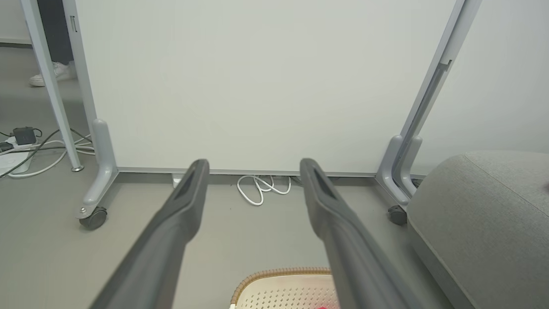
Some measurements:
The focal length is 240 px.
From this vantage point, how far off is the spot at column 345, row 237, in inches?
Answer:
Roughly 2.7in.
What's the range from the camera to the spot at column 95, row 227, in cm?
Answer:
Looks like 62.3cm.
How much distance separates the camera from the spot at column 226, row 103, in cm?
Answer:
About 68.7cm.
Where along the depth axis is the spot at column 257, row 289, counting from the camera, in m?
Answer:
I'd estimate 0.438m.
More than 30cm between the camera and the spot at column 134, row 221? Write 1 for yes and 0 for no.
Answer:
1
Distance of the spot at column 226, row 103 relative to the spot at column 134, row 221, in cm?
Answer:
I'd say 42.7cm.
